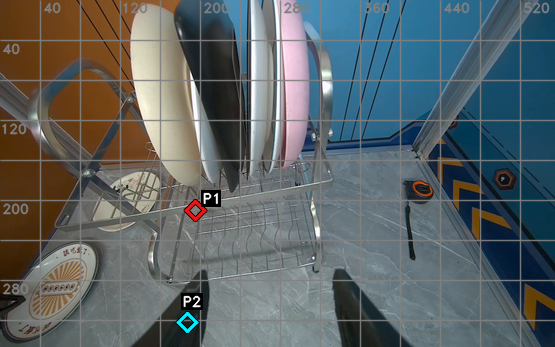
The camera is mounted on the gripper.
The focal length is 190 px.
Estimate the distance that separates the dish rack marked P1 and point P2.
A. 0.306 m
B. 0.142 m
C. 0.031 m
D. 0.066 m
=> B
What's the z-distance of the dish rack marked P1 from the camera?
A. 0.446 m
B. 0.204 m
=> B
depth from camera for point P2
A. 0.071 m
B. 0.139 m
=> A
